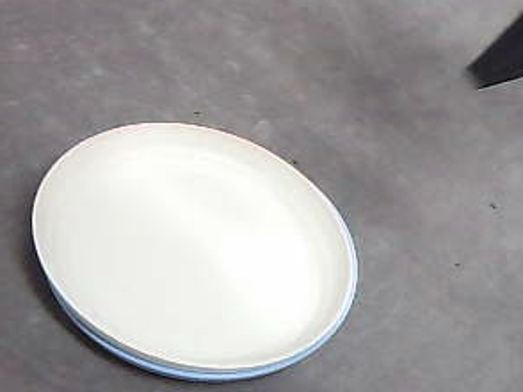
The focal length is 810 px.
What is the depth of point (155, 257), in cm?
52.1
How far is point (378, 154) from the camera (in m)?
0.662
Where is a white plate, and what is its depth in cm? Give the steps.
Position in the image: (187, 248)
Edges: (33, 217), (354, 288)
Size in pixels = sqrt((354 - 33)^2 + (288 - 217)^2) = 329 px
Actual size ≈ 20.7 cm
Distance = focal length * actual size / size in pixels = 810 * 20.7 / 329 = 51.0 cm
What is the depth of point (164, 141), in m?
0.572
